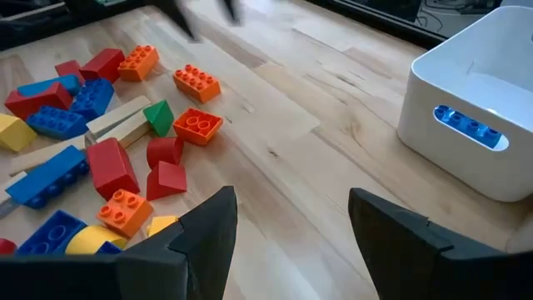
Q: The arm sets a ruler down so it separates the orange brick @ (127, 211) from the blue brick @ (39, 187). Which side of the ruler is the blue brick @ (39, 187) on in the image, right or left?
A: left
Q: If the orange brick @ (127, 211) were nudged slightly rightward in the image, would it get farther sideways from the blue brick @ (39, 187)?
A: yes
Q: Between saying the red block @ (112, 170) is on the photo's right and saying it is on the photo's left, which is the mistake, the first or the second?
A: the first
